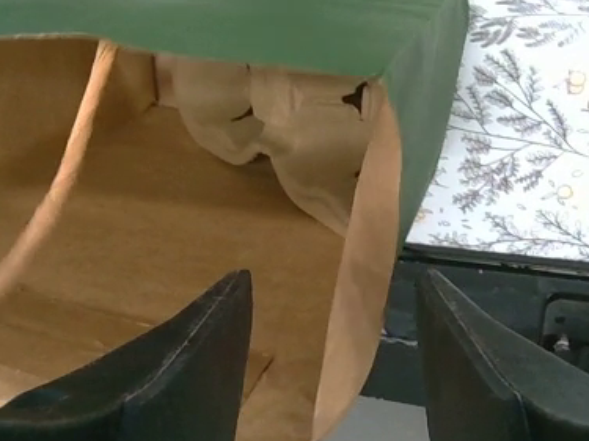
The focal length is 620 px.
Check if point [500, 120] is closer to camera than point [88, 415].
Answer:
Nope.
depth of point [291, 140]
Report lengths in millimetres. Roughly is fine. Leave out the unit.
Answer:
334
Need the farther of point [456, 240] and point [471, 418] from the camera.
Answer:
point [456, 240]
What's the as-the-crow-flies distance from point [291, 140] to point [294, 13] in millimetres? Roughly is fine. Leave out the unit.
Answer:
127
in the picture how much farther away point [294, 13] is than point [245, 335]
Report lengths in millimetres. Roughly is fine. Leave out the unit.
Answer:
66
